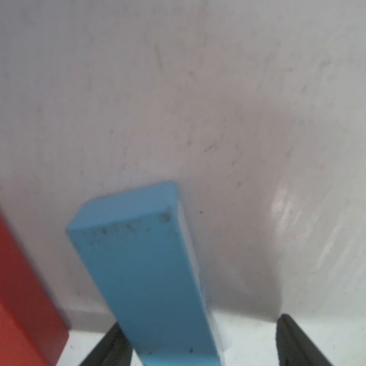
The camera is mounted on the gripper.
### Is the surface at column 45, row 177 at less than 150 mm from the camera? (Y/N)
Y.

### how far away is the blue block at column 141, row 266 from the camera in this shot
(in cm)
6.5 cm.

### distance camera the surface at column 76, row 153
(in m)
0.064 m or so.

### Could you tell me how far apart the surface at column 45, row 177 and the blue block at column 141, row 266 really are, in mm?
~36 mm

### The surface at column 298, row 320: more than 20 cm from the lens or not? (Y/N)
N.

